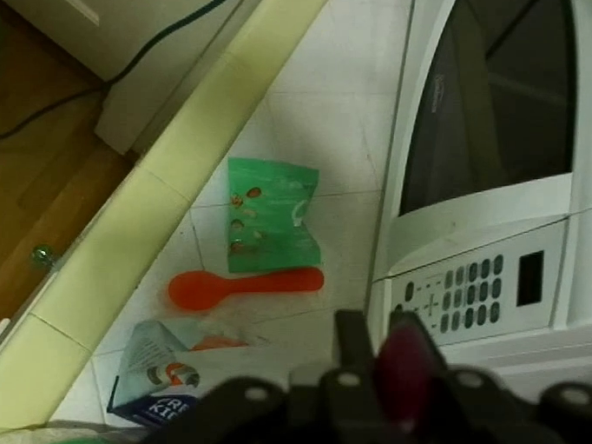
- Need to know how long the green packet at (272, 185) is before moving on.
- 9.8 centimetres.
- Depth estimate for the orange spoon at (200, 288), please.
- 53.1 centimetres.
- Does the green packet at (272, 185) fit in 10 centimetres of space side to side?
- Yep.
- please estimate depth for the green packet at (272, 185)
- 56.9 centimetres.
